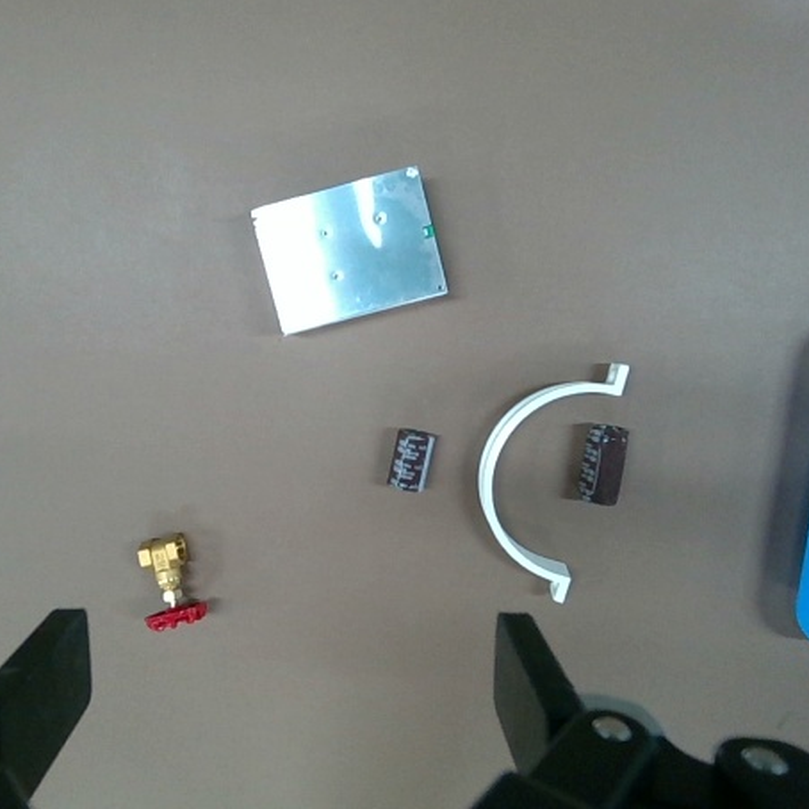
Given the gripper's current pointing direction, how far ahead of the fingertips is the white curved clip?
Moving straight along its axis, the tool tip reaches the level of the white curved clip after 38.5 centimeters.

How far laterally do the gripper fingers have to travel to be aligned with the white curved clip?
The side-to-side move that centers the gripper on the white curved clip is 17.6 centimeters right.

